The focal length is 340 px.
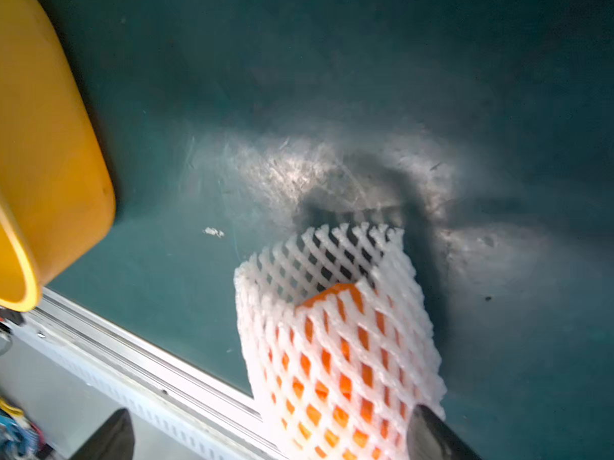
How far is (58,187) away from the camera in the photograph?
0.152m

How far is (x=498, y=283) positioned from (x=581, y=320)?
2.8 cm

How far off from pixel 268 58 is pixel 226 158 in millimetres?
46

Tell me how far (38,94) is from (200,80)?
7.6 centimetres

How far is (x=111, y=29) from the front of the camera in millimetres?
147

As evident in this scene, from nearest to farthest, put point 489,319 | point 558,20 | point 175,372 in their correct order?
point 558,20, point 489,319, point 175,372

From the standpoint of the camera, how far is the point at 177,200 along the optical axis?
0.179 m

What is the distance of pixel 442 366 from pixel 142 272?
18.8 centimetres

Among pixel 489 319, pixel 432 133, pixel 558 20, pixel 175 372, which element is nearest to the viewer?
pixel 558 20

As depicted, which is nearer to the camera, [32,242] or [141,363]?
[32,242]

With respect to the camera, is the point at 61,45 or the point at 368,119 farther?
the point at 61,45

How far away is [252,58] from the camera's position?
0.131 m

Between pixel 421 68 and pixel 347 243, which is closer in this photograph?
pixel 421 68

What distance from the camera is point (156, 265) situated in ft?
0.697

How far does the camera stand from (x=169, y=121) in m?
0.158

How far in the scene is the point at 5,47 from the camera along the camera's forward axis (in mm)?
128

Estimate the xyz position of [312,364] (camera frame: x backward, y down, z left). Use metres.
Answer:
(-0.112, 0.041, -0.001)

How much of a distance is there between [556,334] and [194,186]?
0.163 m

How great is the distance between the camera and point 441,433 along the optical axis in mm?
84

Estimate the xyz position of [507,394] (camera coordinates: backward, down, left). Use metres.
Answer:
(-0.158, 0.066, -0.085)

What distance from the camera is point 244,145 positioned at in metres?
0.149

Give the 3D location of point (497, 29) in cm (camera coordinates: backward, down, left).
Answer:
(-10.5, -5.2, -5.2)

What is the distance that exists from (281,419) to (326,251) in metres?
0.063
